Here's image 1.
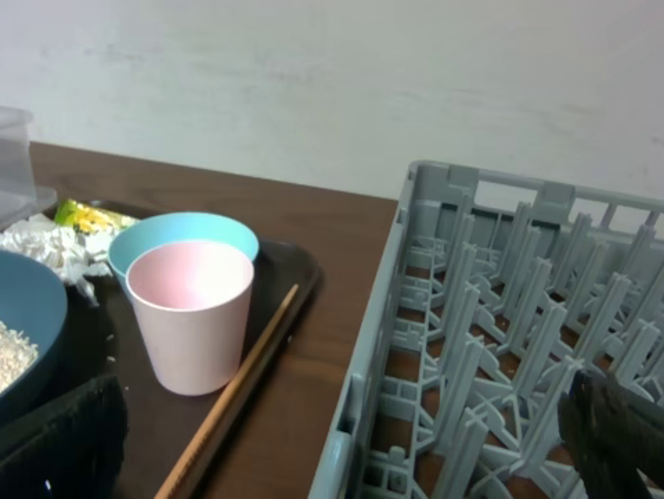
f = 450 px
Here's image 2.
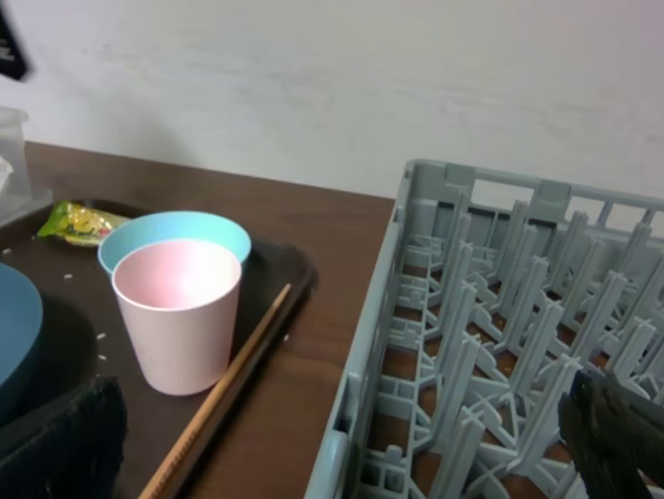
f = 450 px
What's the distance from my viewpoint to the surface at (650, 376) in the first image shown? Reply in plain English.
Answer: Around 33.8 cm.
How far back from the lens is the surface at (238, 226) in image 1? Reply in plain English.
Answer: The surface at (238, 226) in image 1 sits about 39.8 cm away.
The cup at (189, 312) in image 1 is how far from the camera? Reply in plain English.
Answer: It's roughly 24.1 cm from the lens.
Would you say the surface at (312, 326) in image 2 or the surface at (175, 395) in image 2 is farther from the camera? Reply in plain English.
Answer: Probably the surface at (312, 326) in image 2.
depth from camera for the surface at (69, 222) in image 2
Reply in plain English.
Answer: 45.1 cm from the camera.
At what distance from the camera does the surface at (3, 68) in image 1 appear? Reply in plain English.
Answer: It's about 64.1 cm away.
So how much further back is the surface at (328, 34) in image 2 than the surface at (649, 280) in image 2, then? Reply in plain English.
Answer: The surface at (328, 34) in image 2 sits 18.4 cm further back.
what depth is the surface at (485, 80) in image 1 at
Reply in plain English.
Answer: Approximately 52.9 cm.
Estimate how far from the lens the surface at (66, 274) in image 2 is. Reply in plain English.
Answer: Roughly 39.9 cm from the viewpoint.
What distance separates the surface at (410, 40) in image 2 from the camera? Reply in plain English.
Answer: Its depth is about 52.4 cm.
